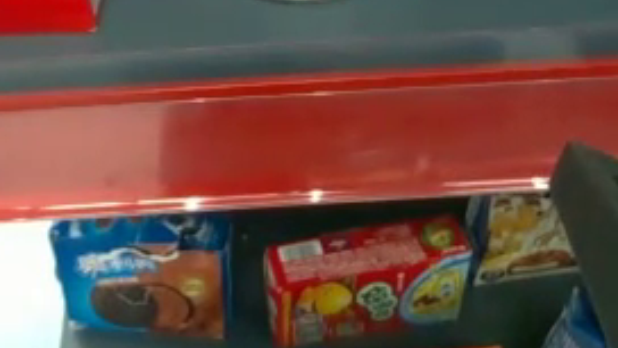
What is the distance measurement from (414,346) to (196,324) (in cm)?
16.5

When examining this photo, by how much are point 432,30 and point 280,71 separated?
4.4cm

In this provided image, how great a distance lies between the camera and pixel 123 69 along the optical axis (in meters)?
0.204

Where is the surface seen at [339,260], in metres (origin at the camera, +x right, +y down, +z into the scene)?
(0.020, 0.061, 0.530)

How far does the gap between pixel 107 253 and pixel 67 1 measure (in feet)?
1.105

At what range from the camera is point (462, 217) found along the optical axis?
587 millimetres

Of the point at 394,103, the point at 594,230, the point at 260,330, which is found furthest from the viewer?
the point at 260,330

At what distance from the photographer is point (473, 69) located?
0.213 metres

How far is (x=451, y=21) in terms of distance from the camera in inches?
8.59

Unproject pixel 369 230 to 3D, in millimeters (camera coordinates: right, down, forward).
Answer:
(41, 41, 545)

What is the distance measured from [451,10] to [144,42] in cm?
8.8

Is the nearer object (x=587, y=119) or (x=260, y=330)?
(x=587, y=119)

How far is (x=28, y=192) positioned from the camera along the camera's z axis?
20.9 centimetres

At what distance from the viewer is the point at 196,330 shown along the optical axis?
1.829 ft

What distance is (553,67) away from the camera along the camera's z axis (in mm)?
215

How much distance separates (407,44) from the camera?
0.700 feet

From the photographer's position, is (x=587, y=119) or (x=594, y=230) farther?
(x=587, y=119)

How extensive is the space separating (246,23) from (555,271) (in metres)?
0.468

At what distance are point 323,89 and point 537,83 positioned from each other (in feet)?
0.192

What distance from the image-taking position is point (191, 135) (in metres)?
0.207

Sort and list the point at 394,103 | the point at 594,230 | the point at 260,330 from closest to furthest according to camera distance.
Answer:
the point at 594,230 < the point at 394,103 < the point at 260,330

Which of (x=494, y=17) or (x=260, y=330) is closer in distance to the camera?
(x=494, y=17)

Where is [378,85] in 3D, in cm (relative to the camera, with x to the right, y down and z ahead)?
(1.8, -2.4, 20.9)
